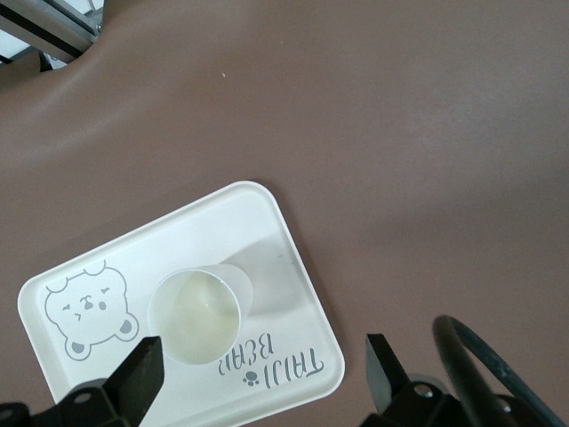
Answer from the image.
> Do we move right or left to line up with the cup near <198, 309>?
left
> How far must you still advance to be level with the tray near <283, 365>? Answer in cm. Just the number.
16.3
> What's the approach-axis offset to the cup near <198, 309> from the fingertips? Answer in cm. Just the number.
16.9
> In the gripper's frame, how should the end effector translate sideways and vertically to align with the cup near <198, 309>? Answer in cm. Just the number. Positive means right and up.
-7.4, -5.2
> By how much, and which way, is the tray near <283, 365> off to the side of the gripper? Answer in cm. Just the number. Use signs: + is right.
0.9
